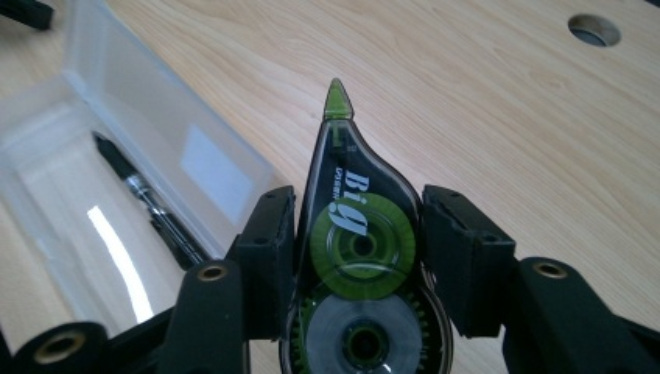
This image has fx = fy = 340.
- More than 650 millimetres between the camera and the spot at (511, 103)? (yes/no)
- No.
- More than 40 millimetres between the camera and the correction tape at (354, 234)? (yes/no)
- Yes.
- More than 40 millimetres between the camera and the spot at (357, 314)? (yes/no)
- Yes.
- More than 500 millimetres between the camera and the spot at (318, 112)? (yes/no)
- No.
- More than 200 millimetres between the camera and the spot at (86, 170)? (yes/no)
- Yes.
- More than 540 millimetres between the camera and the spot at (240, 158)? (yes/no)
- No.
